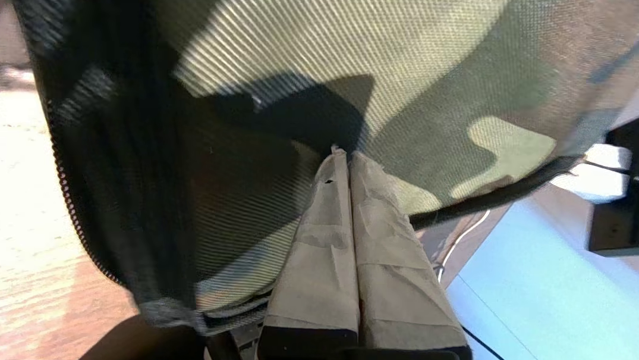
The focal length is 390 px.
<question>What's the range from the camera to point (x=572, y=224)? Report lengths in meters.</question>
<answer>0.822</answer>
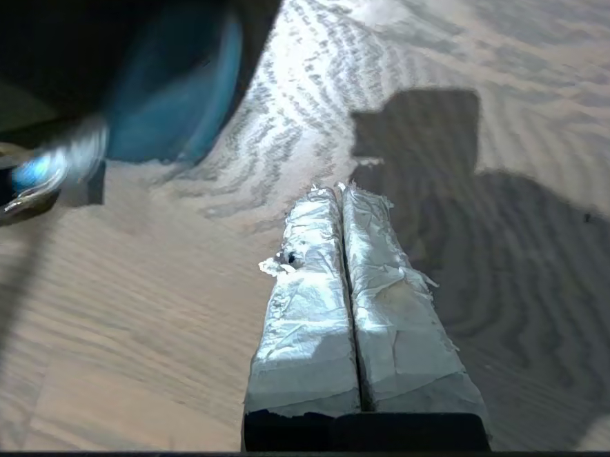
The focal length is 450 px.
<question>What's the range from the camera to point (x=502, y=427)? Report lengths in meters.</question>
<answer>0.298</answer>
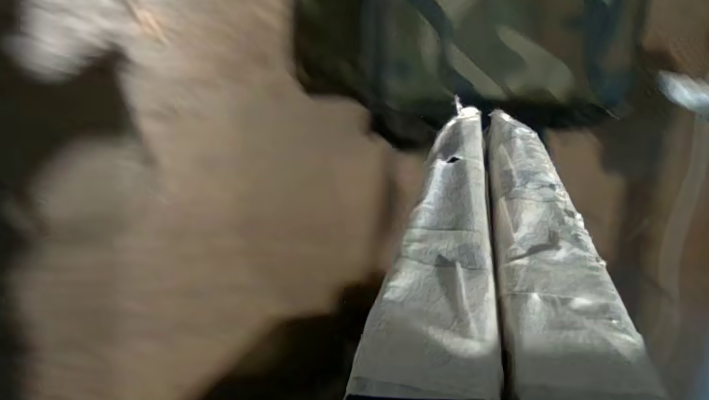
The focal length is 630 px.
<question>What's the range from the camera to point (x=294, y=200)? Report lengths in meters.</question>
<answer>0.694</answer>
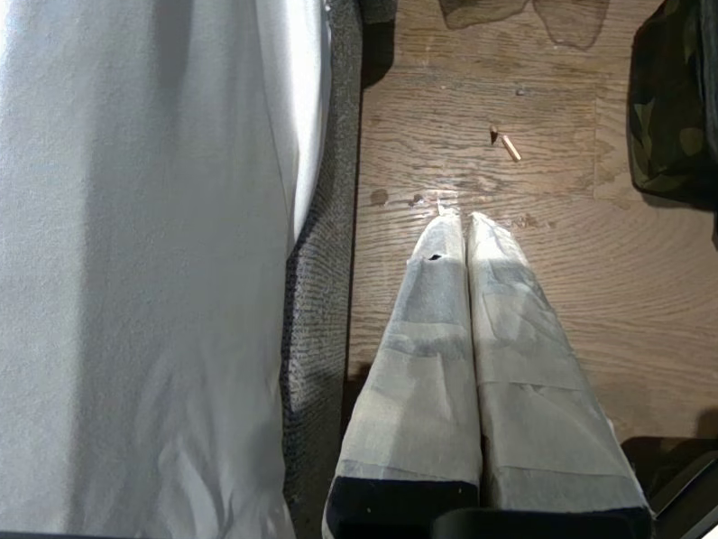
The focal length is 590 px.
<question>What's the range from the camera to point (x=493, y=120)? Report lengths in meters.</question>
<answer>0.652</answer>
